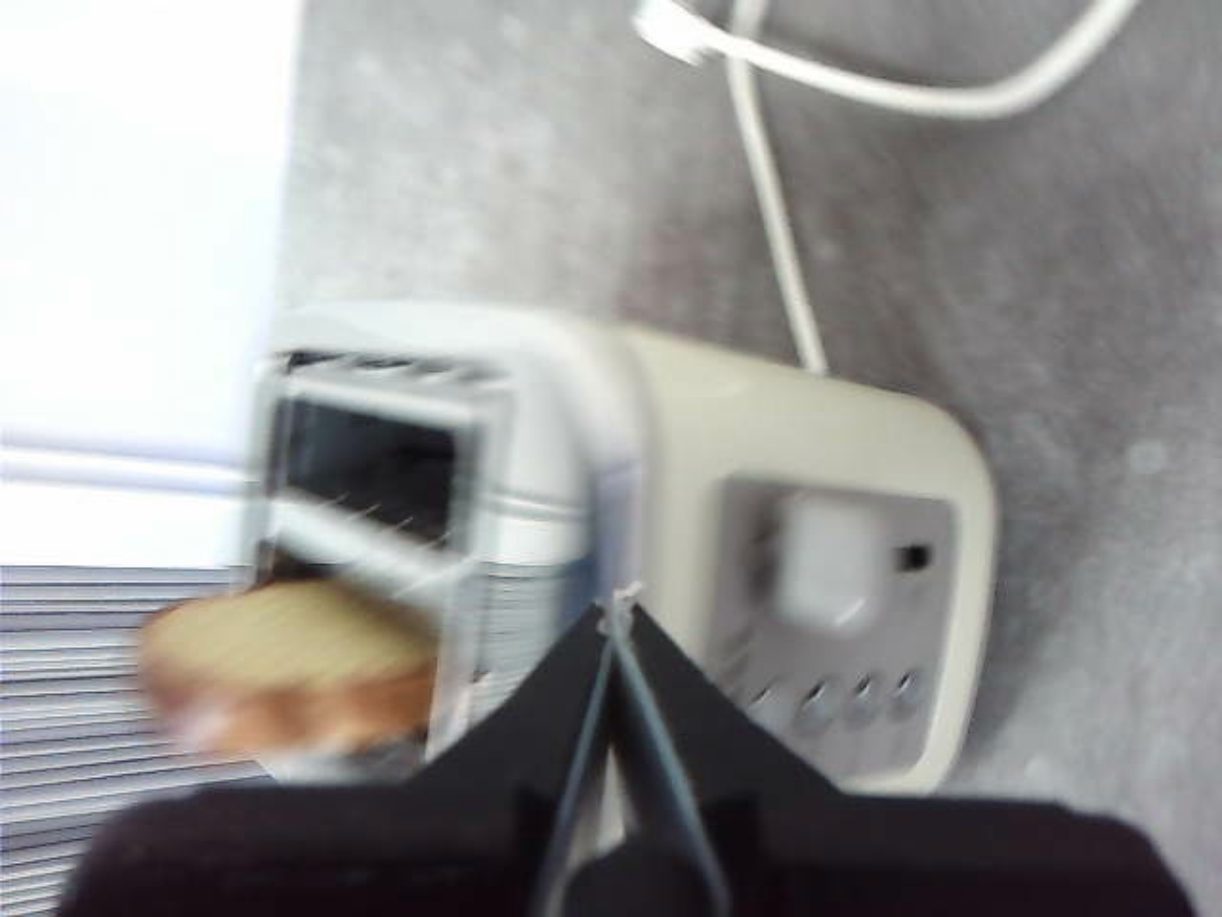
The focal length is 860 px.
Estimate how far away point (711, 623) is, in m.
0.20
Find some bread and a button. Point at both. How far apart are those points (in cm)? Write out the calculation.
Bread: pixel (312, 663), depth ≈ 23.2 cm
Button: pixel (821, 707), depth ≈ 23.0 cm
Offset in the image plane ≈ 13.7 cm
Depth offset = 23.2 - 23.0 = 0.2 cm
Distance = √(offset in the image plane² + depth offset²) = √(13.7² + 0.2²) = 13.7 cm
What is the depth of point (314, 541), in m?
0.29
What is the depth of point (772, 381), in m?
0.23
